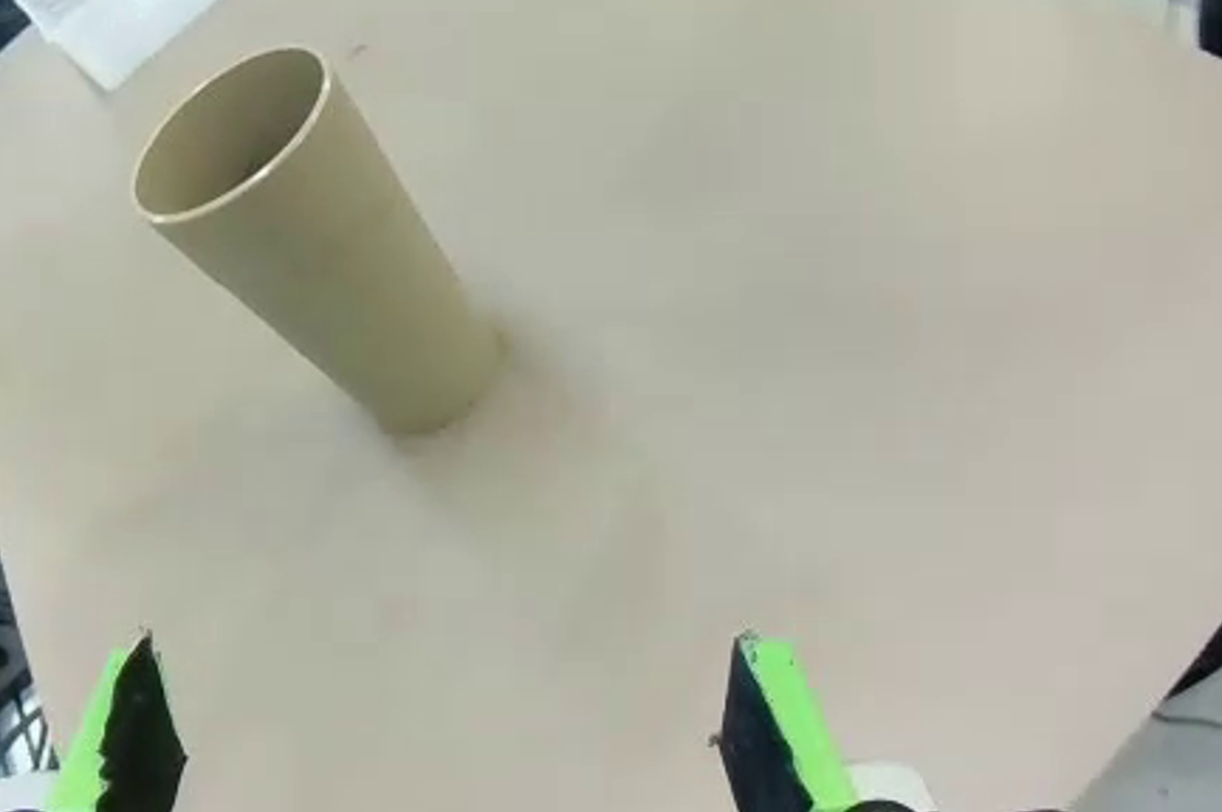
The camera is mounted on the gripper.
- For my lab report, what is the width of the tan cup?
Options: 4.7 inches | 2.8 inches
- 2.8 inches
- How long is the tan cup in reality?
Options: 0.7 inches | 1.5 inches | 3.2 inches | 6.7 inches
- 6.7 inches
